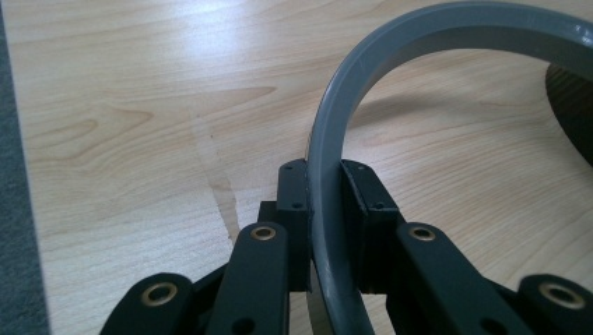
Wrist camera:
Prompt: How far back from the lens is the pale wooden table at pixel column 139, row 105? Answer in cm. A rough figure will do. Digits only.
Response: 16

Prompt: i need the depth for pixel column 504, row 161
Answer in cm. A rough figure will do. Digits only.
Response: 21

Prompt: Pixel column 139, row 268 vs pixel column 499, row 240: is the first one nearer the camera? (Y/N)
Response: Y

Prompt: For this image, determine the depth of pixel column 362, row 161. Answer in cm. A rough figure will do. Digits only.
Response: 18

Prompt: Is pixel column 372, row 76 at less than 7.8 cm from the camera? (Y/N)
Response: N

